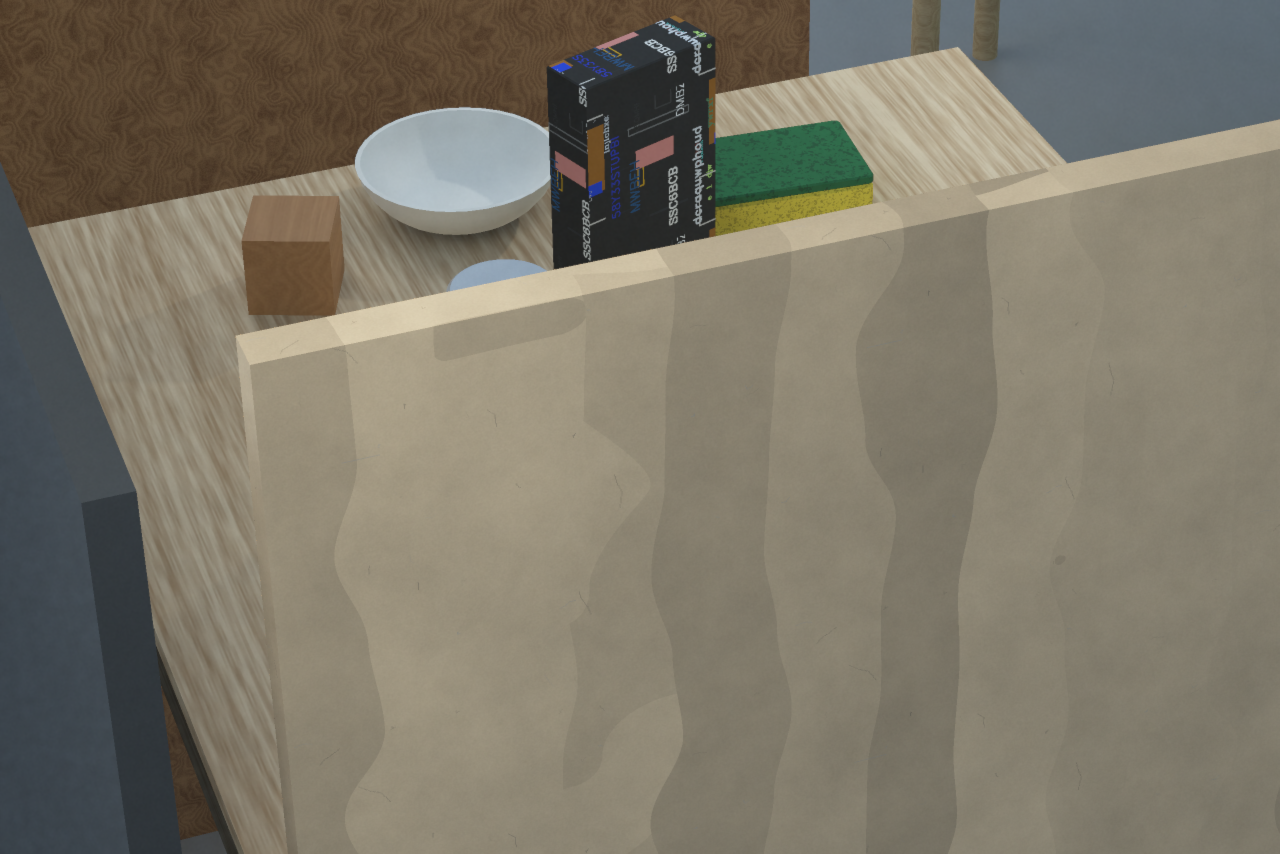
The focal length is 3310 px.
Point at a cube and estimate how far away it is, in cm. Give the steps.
Pixel: (293, 255)
Edges: (243, 254), (343, 256)
Size in the image = sqrt((343 - 243)^2 + (256 - 254)^2) = 100 px
Real size: about 5.9 cm
Depth = focal length * real size / size in the image = 3310 * 5.9 / 100 = 195.3 cm
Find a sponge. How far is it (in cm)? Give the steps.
Pixel: (788, 176)
Edges: (716, 186), (866, 164)
Size in the image = sqrt((866 - 716)^2 + (186 - 164)^2) = 152 px
Real size: about 9.3 cm
Depth = focal length * real size / size in the image = 3310 * 9.3 / 152 = 202.5 cm
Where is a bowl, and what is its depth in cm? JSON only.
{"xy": [456, 169], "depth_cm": 202.0}
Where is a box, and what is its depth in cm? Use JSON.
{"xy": [633, 144], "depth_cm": 180.6}
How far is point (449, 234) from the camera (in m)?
1.954
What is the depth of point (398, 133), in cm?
201.2
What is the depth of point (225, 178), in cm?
233.4
